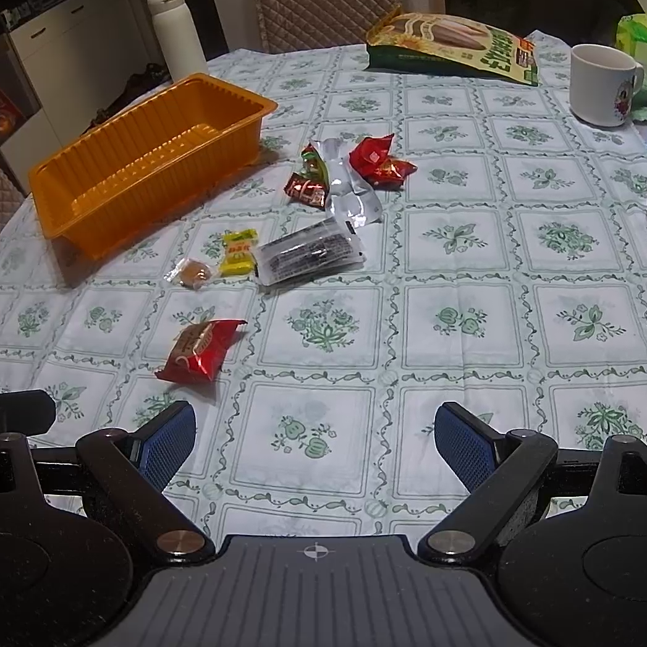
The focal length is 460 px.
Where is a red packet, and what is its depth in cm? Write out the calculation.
Pixel: (198, 355)
Edge pixels: (179, 337), (223, 361)
Span in pixels = sqrt((223 - 179)**2 + (361 - 337)**2) = 50 px
Actual span ~ 3.5 cm
Depth = focal length * actual span / span in pixels = 460 * 3.5 / 50 = 32.2 cm
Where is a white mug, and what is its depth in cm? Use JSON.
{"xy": [606, 78], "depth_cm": 39.6}
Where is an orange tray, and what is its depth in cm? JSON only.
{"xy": [112, 198], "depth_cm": 39.7}
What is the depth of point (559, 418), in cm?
25.4
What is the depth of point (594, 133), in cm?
44.1
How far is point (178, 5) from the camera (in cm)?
63.2
